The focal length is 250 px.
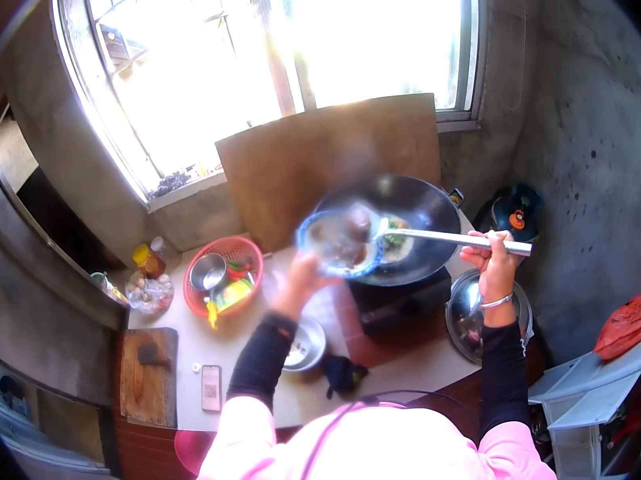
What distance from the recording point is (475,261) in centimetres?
32.6

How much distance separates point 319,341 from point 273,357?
322 mm

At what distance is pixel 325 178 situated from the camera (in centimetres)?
82.8

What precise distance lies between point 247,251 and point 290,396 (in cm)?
55.4

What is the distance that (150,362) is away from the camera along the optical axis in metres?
0.667

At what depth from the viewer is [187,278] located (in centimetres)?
82.3

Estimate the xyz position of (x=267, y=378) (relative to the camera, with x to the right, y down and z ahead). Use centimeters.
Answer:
(-8.4, 21.6, 33.4)

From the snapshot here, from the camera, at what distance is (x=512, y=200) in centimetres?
91.1

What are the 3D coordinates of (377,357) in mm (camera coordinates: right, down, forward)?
(160, 334, 628)

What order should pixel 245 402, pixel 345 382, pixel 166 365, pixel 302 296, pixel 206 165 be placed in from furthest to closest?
pixel 206 165
pixel 166 365
pixel 345 382
pixel 302 296
pixel 245 402

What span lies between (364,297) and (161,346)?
2.463 feet

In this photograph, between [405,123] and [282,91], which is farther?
[405,123]

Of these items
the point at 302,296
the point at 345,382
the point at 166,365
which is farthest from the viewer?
the point at 166,365

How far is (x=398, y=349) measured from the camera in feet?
2.056

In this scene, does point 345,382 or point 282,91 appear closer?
point 345,382

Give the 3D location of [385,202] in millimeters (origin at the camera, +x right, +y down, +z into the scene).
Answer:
(206, -121, 765)

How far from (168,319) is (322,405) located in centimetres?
70.2

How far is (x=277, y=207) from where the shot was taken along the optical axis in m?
0.851

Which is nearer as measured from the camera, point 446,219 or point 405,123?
point 446,219

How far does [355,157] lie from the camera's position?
31.87 inches

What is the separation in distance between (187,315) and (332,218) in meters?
0.710

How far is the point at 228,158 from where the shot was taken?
0.748m

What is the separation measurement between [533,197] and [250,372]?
1.318 metres
